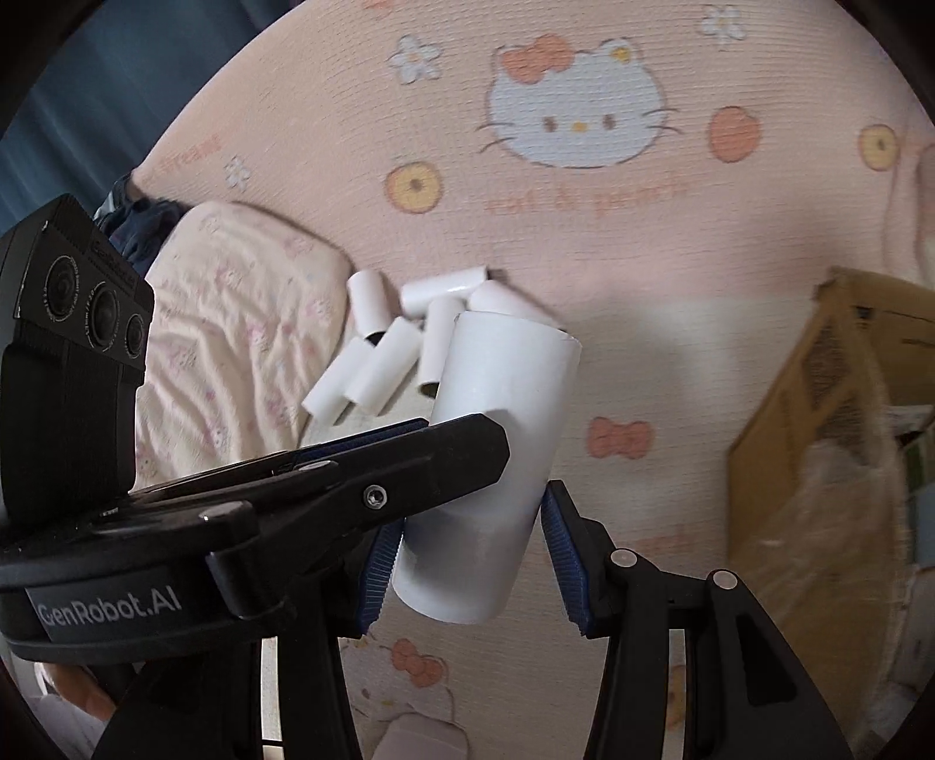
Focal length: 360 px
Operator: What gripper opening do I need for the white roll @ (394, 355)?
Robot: It's about 1.7 inches across.
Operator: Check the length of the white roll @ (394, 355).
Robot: Around 4.1 inches, longest side.
